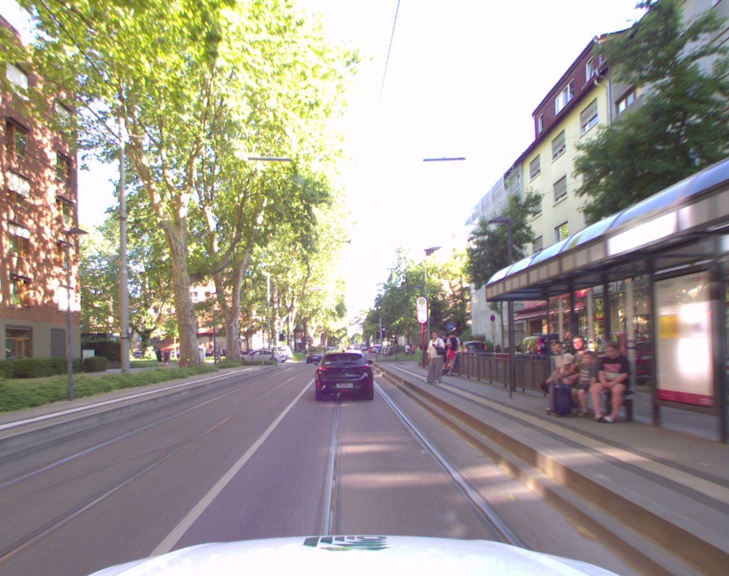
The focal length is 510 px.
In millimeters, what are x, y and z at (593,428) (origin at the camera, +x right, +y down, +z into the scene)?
(3158, 1939, 7033)

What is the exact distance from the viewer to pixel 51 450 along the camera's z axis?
24.6 ft

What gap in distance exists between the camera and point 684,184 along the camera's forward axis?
5160 millimetres

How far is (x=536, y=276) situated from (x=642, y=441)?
3200 millimetres

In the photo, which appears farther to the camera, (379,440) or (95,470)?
(379,440)

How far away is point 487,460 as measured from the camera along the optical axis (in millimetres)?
6351

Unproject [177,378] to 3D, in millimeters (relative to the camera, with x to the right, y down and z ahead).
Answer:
(-8147, 3879, 21256)

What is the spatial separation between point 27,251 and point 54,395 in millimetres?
22613

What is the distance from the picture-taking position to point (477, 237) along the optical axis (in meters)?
31.5

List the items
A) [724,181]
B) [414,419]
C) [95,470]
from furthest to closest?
[414,419] > [95,470] > [724,181]

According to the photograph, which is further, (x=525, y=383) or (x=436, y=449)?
(x=525, y=383)

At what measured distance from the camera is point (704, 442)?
6.03 metres

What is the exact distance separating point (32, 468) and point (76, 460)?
0.62 meters

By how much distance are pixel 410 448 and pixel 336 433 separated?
6.48 ft

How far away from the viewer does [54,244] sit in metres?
33.5

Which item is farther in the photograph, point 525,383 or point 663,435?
point 525,383

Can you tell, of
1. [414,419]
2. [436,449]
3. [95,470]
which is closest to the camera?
[95,470]

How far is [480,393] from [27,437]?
30.7 ft

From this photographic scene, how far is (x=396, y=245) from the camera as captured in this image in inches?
2490

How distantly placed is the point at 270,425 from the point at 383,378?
1319cm

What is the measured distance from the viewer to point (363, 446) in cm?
752

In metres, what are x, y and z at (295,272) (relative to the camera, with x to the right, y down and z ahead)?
(-8.57, -1.68, 62.08)

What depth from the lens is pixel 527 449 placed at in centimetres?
585
